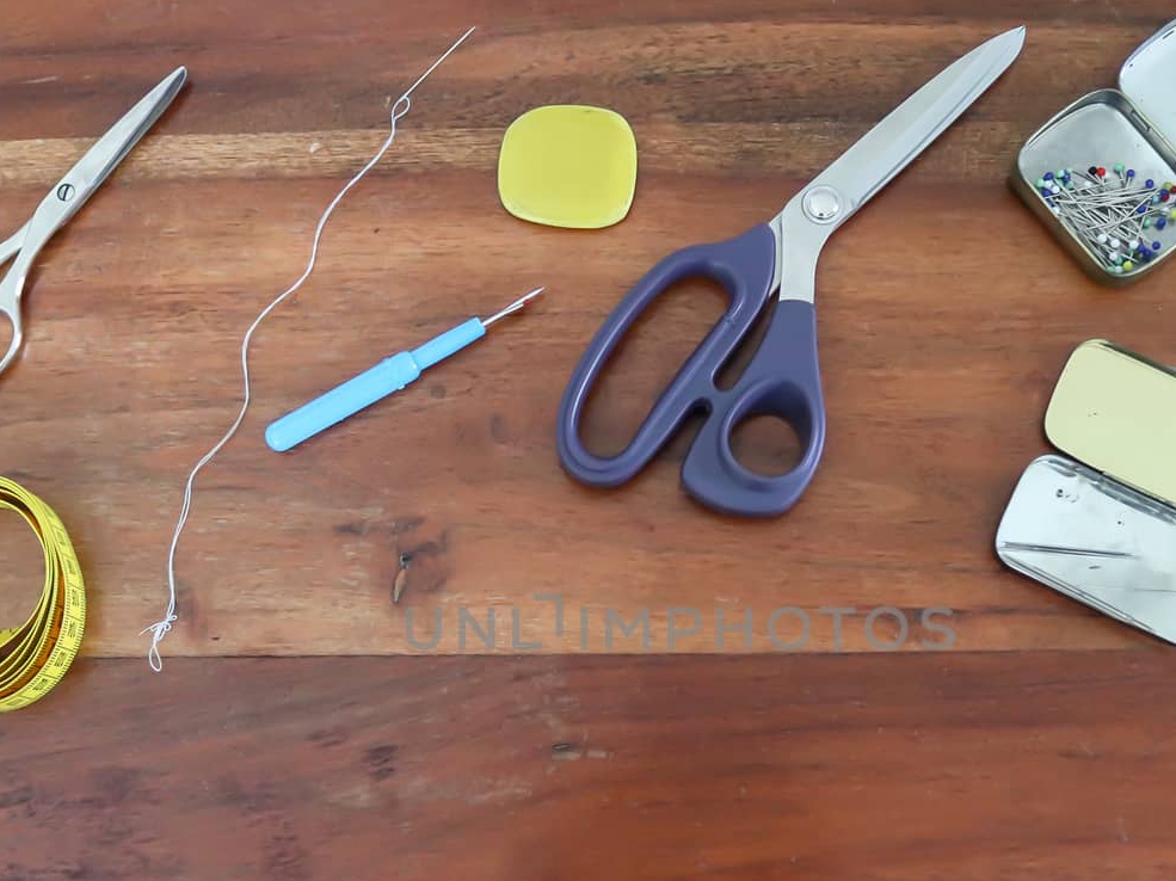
What is the depth value of the white sewing thread? (Unit: centimetres) Digits only. Answer: 41.7
I'd like the distance from the camera to the large scissors with purple handle at (749, 296). (Unit: centimetres) Digits only. Answer: 40.5
camera to the small silver scissors at (31, 239) distance pls
(Unit: centimetres) Digits only. Answer: 42.1
